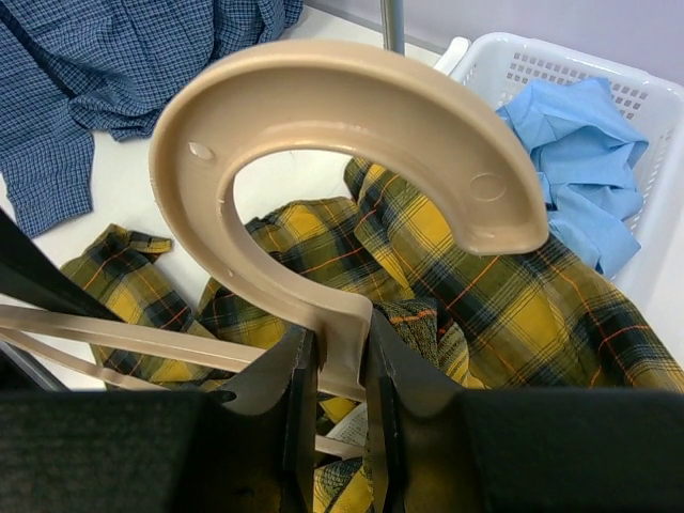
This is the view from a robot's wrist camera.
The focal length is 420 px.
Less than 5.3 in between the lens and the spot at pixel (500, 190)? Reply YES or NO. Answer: YES
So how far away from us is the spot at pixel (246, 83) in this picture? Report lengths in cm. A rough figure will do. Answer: It's about 7 cm away.
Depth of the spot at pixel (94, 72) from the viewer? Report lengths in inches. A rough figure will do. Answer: It's about 24 in away.
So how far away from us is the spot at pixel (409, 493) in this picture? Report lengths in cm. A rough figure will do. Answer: Approximately 5 cm.
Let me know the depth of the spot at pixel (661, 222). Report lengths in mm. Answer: About 520 mm from the camera.
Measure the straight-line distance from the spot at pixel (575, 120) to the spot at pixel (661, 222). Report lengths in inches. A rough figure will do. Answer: approx 9 in
